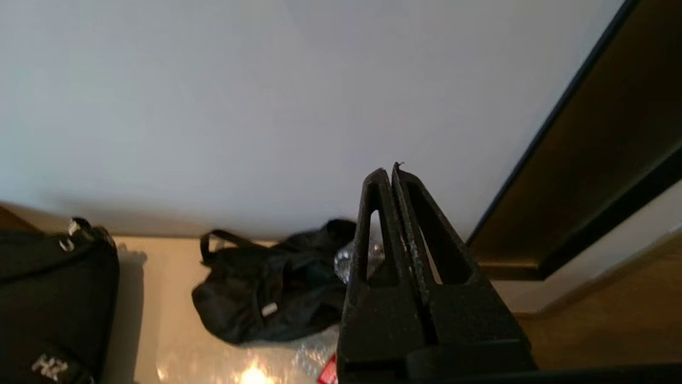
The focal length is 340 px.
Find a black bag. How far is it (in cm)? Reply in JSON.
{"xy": [268, 296], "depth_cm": 73.3}
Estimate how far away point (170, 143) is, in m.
0.63
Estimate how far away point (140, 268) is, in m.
0.87
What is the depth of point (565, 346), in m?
1.75
